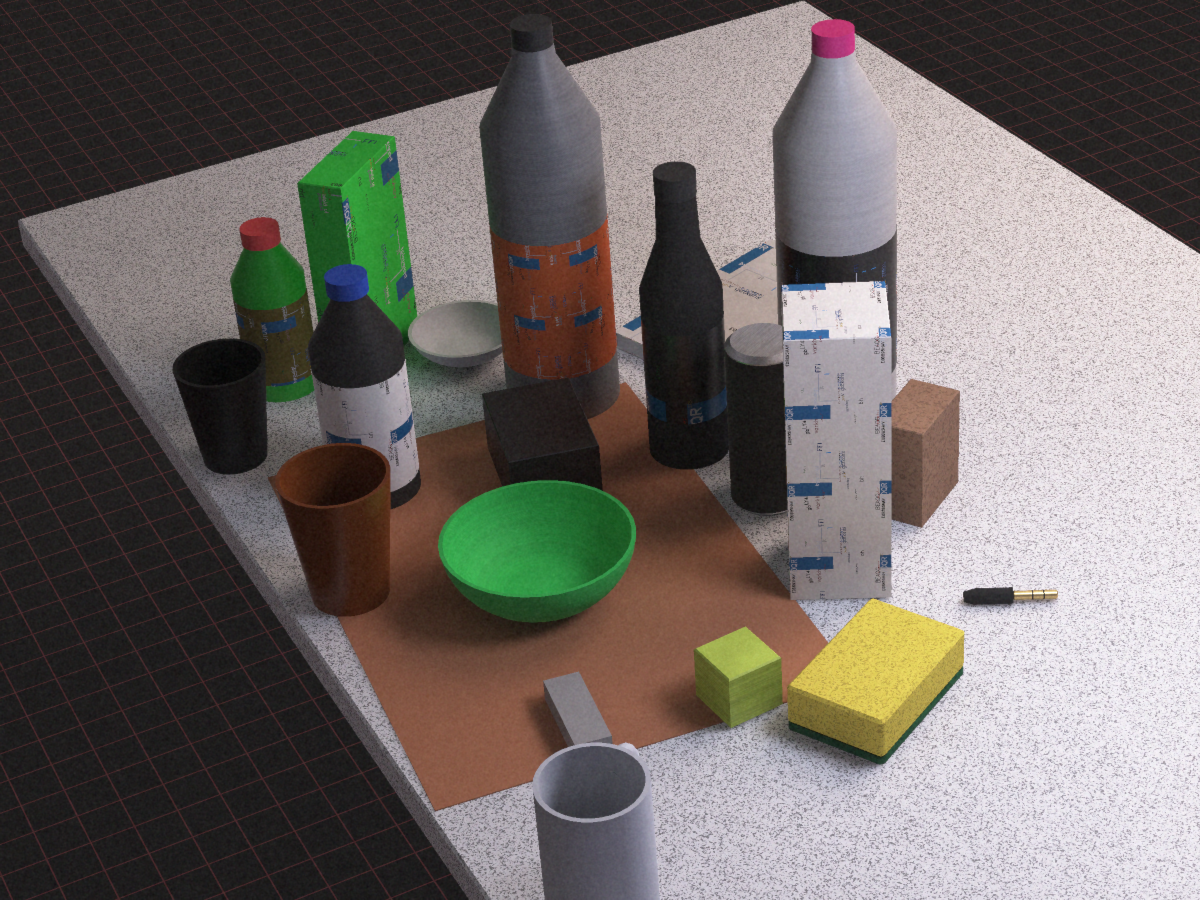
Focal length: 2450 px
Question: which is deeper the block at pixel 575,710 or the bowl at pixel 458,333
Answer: The bowl.

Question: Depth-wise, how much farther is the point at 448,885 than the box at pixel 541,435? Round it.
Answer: About 2 feet.

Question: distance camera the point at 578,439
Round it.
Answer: About 6 feet.

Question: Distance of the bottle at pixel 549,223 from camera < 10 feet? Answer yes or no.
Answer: Yes.

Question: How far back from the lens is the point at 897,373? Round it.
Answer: About 6 feet.

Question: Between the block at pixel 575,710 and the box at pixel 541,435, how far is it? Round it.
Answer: About 1 foot.

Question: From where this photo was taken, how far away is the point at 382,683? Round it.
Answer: About 5 feet.

